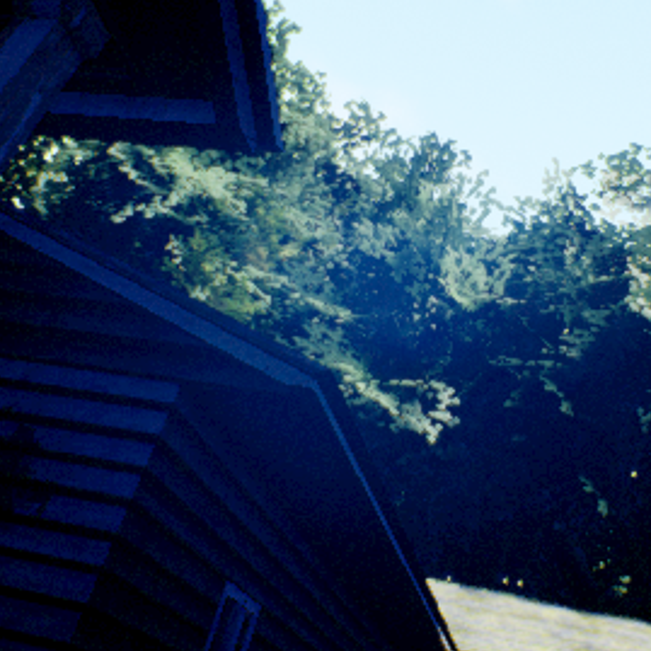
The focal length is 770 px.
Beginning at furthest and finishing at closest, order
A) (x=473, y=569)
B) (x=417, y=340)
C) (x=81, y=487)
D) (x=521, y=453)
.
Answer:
(x=473, y=569) → (x=417, y=340) → (x=521, y=453) → (x=81, y=487)

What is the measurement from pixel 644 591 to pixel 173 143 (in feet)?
90.6

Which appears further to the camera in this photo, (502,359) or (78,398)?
(502,359)

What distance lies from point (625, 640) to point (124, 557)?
1333 cm

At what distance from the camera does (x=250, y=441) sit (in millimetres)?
7008

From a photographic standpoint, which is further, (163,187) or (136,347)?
(163,187)

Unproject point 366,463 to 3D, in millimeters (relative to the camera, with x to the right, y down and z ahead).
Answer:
(386, 1125, 6605)

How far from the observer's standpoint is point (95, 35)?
10.1 feet

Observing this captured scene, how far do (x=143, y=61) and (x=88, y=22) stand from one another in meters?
0.33

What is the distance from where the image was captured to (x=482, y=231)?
2362cm

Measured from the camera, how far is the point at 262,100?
323 centimetres

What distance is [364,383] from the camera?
21232mm

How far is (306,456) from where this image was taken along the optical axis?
6.97 meters

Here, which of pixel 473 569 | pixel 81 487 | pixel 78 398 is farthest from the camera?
pixel 473 569

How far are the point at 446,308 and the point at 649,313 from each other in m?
6.12

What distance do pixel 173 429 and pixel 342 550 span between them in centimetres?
409

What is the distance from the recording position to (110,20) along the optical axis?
3.17 metres

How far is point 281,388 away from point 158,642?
2216 millimetres

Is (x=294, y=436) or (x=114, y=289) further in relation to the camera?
(x=294, y=436)

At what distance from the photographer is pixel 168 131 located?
3376mm

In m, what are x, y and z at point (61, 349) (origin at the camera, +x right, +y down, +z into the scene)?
(-2.05, 0.16, 6.65)

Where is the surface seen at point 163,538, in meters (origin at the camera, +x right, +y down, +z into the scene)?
(-1.17, 1.58, 6.31)

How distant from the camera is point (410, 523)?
33782 mm
